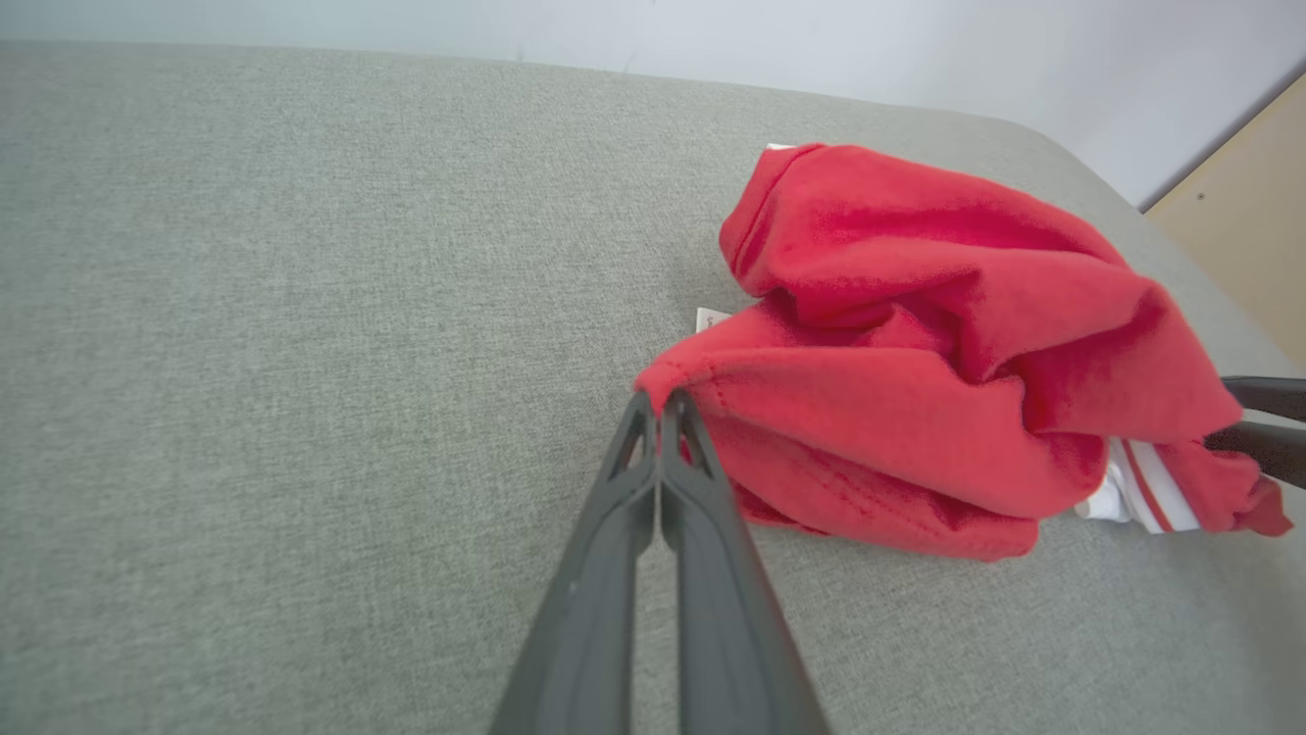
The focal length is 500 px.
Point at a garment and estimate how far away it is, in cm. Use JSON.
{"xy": [954, 345], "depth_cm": 14.1}
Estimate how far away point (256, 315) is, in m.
0.14
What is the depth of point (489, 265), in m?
0.18
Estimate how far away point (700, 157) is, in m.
0.27
